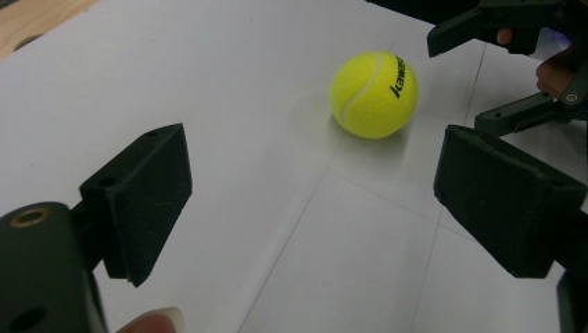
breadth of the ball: 6.3 cm
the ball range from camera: 20.7 cm
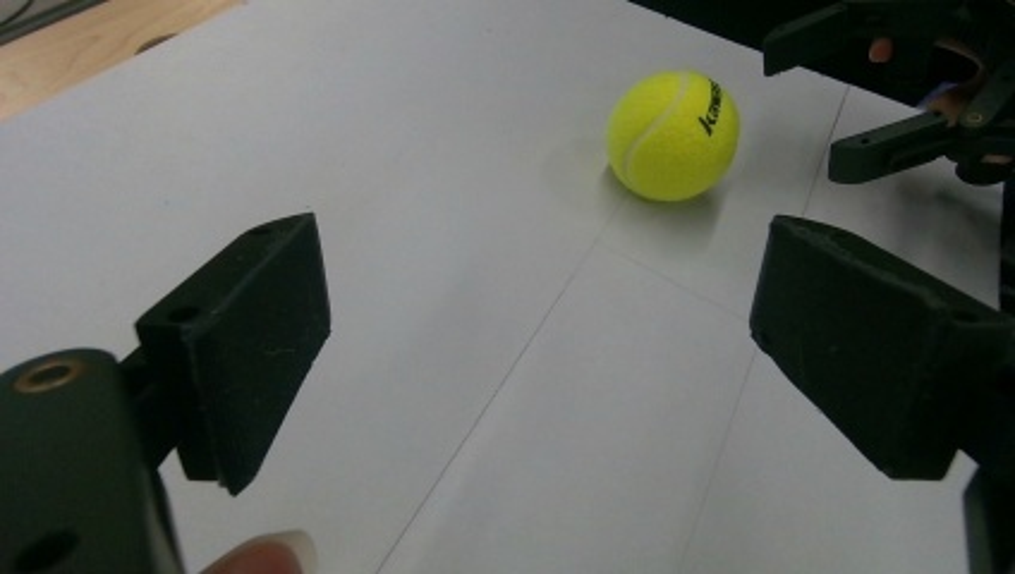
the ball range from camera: 24.5 cm
